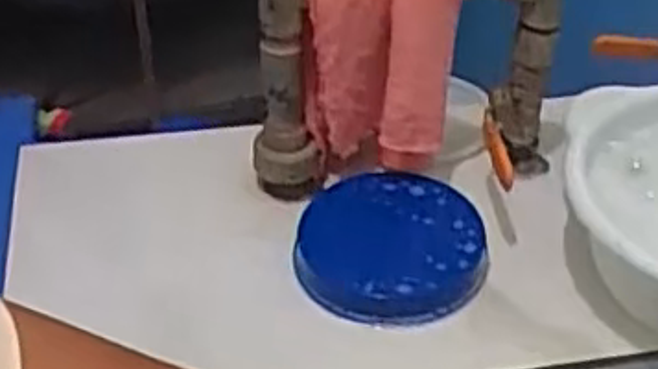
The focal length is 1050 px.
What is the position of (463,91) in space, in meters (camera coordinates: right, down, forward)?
(0.105, -0.072, 0.816)

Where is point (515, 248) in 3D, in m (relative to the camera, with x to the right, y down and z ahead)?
(0.122, 0.042, 0.684)

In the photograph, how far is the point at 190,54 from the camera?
6.621ft

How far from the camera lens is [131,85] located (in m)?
1.740

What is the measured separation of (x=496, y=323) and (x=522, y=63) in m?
0.174

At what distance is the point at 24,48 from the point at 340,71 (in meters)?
1.213

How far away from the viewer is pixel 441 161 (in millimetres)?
744

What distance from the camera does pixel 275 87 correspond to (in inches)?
26.81

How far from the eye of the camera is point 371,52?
65.3 cm

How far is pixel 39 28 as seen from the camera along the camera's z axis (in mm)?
1740

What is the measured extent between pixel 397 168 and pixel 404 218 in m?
0.041

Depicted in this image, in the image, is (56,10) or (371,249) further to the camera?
(56,10)

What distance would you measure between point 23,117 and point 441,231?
75.8 cm

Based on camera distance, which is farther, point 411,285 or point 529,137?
point 529,137

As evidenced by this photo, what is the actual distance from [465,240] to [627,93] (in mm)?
150

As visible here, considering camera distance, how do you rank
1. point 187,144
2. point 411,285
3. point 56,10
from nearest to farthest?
1. point 411,285
2. point 187,144
3. point 56,10

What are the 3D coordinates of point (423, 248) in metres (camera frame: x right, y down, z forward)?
(0.059, 0.040, 0.663)

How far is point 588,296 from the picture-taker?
665mm

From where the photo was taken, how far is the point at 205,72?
6.677 ft

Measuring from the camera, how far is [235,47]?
6.416 ft

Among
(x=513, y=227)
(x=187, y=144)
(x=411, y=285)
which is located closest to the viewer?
(x=411, y=285)

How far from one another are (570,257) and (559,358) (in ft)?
0.273
